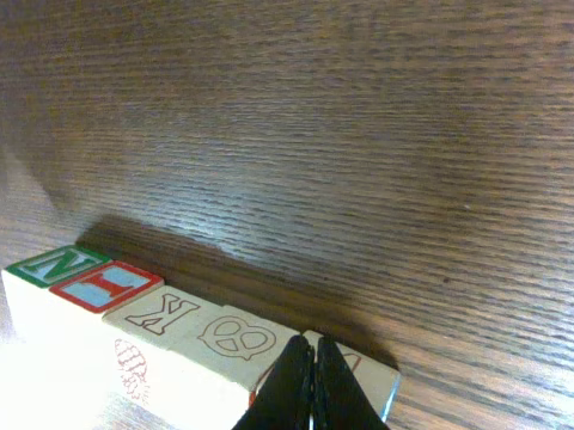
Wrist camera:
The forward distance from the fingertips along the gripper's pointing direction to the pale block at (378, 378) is 1.0 cm.
